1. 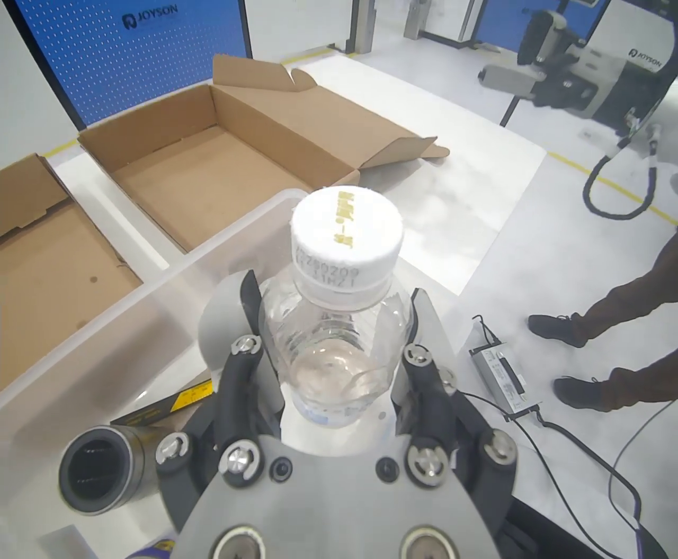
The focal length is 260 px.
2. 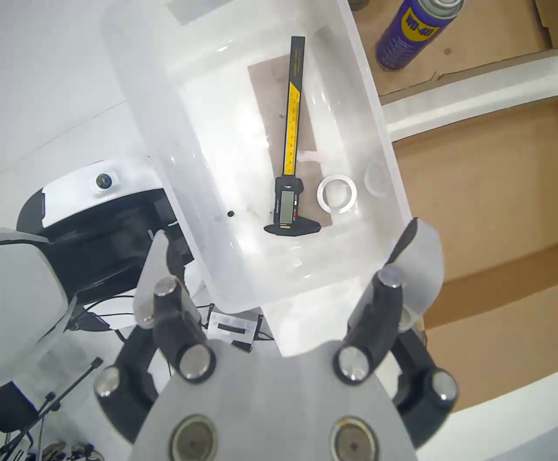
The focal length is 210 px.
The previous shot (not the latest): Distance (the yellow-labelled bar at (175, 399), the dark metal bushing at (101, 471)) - 7.2 cm
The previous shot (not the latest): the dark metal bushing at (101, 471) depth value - 15.2 cm
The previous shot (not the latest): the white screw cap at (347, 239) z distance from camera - 7.5 cm
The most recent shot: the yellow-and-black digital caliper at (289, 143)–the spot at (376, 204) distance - 12.5 cm
